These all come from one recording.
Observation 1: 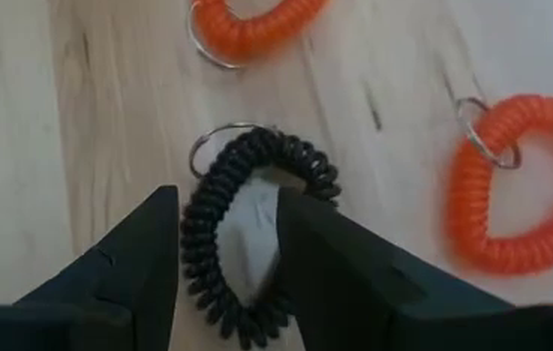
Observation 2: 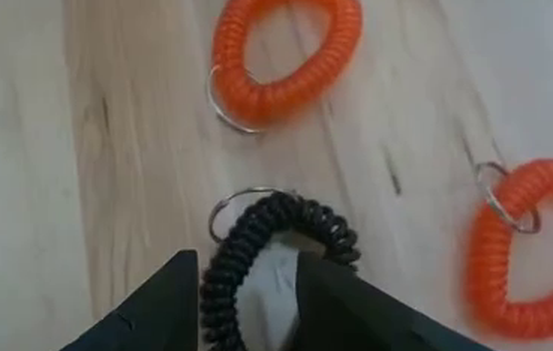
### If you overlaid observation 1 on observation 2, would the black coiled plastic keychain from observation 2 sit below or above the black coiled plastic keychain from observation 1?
below

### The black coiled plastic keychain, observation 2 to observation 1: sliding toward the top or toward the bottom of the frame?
toward the top

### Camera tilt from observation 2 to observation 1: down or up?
down

